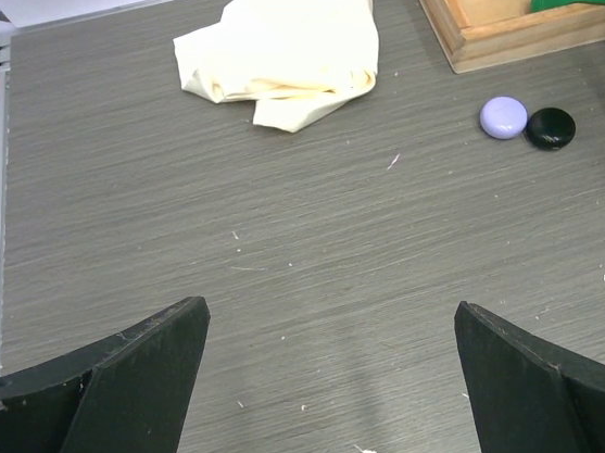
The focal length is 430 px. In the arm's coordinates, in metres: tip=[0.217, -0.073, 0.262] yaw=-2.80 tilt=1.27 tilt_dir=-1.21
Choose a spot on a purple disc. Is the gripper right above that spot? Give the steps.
Purple disc: pixel (503, 115)
Going straight down, the gripper lands at: (345, 385)
Error right in the picture ≈ 0.170 m
Error up in the picture ≈ 0.274 m
Picture right, in the arm's axes = (cos(yaw), sin(yaw)) = (cos(-2.80), sin(-2.80)) = (-0.942, -0.335)
Picture up, in the arm's axes = (-sin(yaw), cos(yaw)) = (0.335, -0.942)
Move = error right * picture right + error up * picture up = 0.170 * (-0.942, -0.335) + 0.274 * (0.335, -0.942) = (-0.068, -0.315) m
New position = tip + move = (0.217, -0.073) + (-0.068, -0.315) = (0.149, -0.388) m
Distance to move = sqrt((-0.068)^2 + (-0.315)^2) = 0.322 m
Lined up (within 0.02 m)? 0.322 >= 0.02, so no
